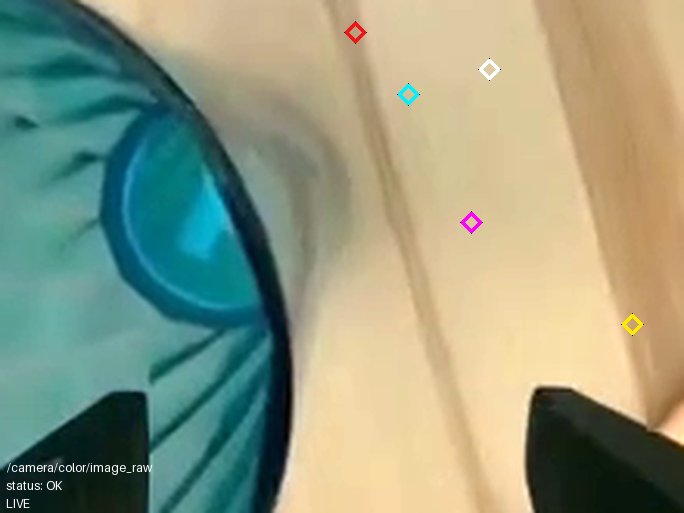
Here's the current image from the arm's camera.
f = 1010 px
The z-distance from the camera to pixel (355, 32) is 25.4 cm.
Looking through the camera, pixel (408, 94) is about 25.5 cm away.
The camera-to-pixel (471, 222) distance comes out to 25.9 cm.
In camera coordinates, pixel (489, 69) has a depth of 25.2 cm.
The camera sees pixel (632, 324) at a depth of 25.8 cm.
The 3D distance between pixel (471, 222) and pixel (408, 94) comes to 3.6 cm.
